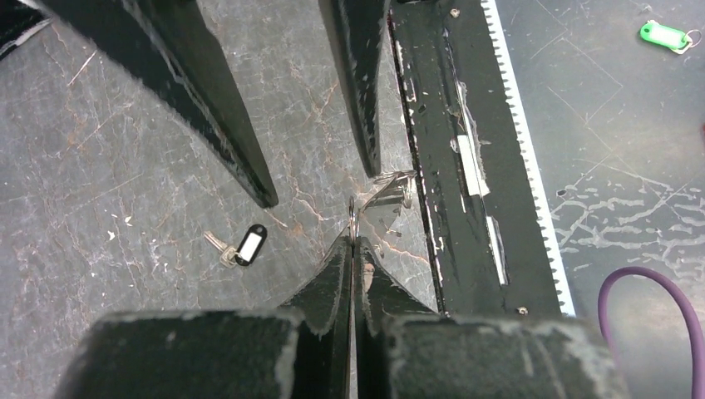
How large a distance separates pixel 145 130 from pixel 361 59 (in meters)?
0.42

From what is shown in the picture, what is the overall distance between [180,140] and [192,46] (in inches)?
14.77

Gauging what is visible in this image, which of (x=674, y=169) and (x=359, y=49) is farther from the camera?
(x=674, y=169)

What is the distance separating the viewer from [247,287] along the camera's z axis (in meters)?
0.38

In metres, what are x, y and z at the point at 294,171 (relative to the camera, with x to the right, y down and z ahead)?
(-0.072, -0.033, 0.406)

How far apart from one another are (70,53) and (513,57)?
21.85 inches

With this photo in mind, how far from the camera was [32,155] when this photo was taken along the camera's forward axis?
16.97 inches

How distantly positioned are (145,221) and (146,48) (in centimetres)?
38.1

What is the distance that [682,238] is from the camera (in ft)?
1.19

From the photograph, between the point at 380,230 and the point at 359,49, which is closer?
the point at 359,49

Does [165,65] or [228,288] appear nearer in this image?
[165,65]

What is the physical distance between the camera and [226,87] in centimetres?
10.6

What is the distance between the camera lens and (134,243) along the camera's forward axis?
400mm

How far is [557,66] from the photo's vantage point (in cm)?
41.2

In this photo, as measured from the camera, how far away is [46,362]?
37.8 cm

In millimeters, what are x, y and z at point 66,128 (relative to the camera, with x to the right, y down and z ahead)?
(-358, -89, 436)

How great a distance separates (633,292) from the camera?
0.36 m
